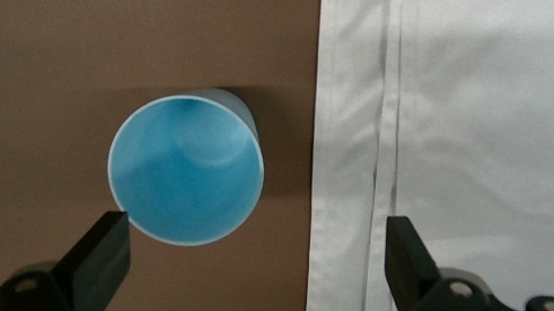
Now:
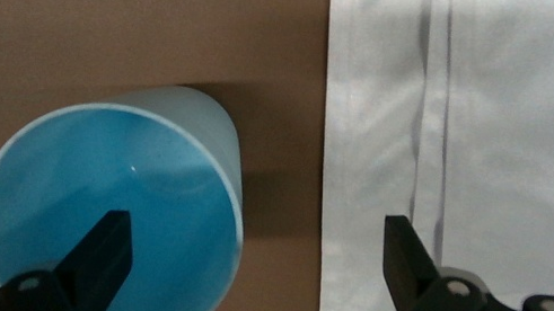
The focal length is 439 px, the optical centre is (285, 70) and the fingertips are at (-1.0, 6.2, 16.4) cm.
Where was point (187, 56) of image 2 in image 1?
[221, 68]
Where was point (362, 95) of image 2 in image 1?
[341, 96]
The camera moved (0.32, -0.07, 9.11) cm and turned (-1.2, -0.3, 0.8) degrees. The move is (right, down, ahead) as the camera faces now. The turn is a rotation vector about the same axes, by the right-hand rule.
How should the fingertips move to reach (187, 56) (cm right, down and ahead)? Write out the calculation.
Match in image 1: (221, 68)
Lens distortion: small
Without the rotation = (221, 68) rotated by (1.2, 0.3, -0.8) degrees = (223, 60)
Parallax in x = 223 - 187 = 36 px
Pixels from centre = 223 - 285 = -62 px
Depth = (focal length * move right - pixels from centre * move ahead) / parallax = (439 * 0.32 - (-62) * 9.11) / 36 = (140.48 - (-564.82)) / 36 = 705.3 / 36 = 19.6 cm
Right of the camera = (x - centre x) * depth / focal length = (187 - 285) * 19.6 / 439 = -4.4 cm
Down from the camera = (y - centre y) * depth / focal length = (56 - 70) * 19.6 / 439 = -0.6 cm
From the fingertips = (right, down, depth) - fingertips = (-4.4, -0.6, 19.6) - (-1.0, 6.2, 16.4) = (-3.4, -6.8, 3.2) cm
Would the fingertips close on that exact spot? no
